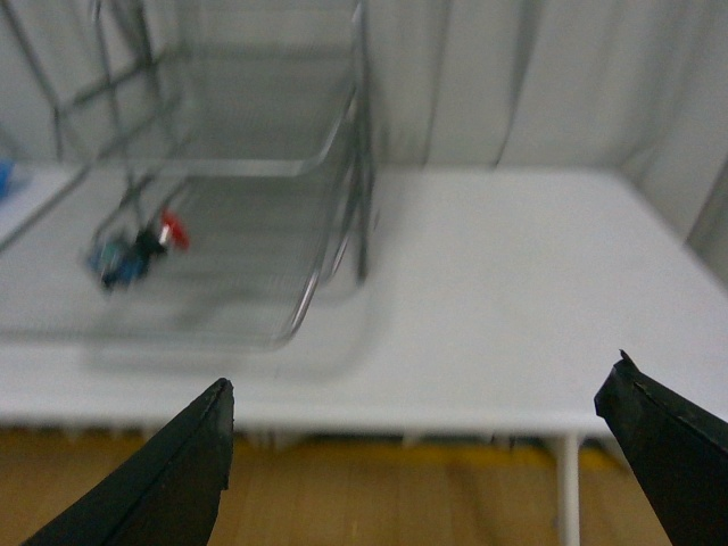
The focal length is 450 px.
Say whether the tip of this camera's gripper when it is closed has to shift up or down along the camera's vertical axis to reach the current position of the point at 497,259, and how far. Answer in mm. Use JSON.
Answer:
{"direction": "up", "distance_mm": 45}

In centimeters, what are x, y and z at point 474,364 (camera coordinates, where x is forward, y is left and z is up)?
(42.1, -10.2, -8.0)

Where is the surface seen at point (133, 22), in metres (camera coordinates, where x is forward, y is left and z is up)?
(0.591, 0.304, 0.338)

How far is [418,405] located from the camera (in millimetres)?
386

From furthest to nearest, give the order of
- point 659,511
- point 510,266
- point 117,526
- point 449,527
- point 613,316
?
1. point 449,527
2. point 510,266
3. point 613,316
4. point 659,511
5. point 117,526

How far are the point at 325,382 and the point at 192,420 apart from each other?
1.076 feet

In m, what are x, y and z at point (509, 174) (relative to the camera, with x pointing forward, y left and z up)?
(0.725, -0.232, 0.167)

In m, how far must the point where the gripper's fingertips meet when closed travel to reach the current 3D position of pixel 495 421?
0.305

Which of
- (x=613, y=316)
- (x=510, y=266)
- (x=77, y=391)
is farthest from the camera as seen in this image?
(x=510, y=266)

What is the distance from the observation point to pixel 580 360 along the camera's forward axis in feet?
1.391

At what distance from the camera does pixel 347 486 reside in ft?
3.251

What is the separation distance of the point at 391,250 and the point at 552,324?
0.670 ft

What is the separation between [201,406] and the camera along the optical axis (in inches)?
3.41

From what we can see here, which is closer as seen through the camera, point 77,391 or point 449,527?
point 77,391

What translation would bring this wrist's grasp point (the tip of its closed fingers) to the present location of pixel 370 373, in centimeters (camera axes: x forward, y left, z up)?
(31.2, 0.3, -6.4)

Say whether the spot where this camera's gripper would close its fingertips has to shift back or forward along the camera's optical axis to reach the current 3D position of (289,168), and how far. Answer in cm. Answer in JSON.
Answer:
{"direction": "forward", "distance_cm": 26.9}

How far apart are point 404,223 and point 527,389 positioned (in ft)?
0.941

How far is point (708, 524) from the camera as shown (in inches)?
2.92

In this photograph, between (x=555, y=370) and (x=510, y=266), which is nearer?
(x=555, y=370)

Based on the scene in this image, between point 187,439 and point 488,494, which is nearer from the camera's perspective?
point 187,439

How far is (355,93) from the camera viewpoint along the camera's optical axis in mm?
458

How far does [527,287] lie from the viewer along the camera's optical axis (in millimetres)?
509

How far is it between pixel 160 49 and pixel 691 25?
0.700 m

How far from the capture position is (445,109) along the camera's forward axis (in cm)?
66.8

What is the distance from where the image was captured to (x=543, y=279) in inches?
20.47

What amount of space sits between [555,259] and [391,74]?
0.339 metres

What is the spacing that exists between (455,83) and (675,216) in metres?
0.388
